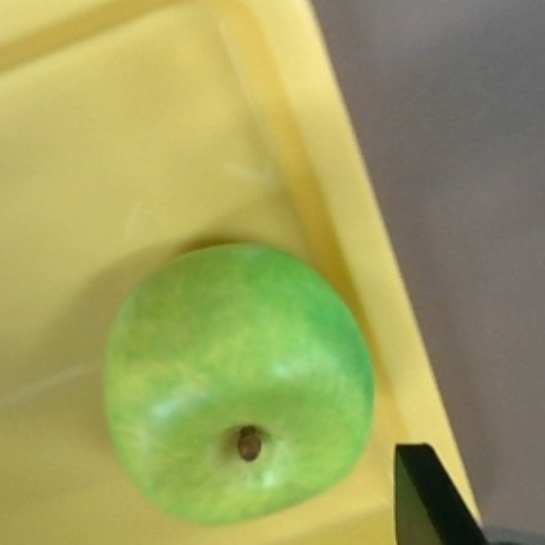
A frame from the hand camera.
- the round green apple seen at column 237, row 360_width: 7.4 centimeters.
